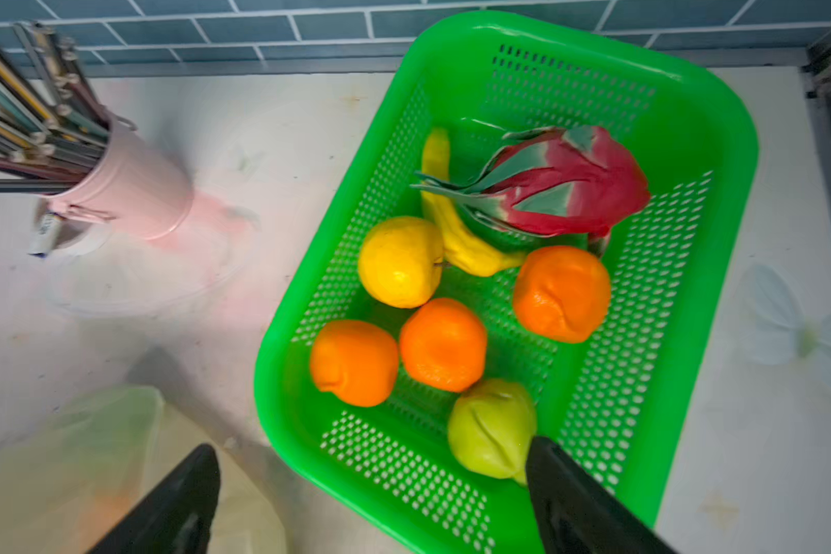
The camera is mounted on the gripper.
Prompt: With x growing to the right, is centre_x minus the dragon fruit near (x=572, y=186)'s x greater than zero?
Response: no

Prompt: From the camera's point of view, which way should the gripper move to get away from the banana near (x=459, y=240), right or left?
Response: left

